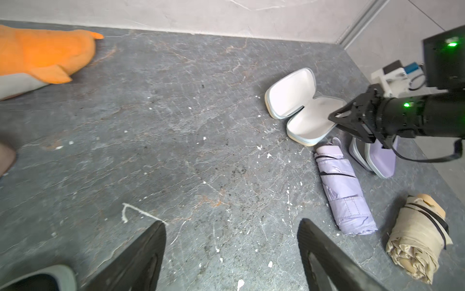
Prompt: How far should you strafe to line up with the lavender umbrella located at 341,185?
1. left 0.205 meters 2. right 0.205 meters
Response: 2

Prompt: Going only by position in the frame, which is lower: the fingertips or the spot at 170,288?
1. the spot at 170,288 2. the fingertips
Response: 1

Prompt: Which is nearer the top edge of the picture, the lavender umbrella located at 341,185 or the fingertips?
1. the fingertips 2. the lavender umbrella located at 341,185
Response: 2

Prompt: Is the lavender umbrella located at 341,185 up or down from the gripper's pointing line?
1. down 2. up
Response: 1

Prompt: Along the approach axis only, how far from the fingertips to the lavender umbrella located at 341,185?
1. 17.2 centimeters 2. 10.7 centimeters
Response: 1

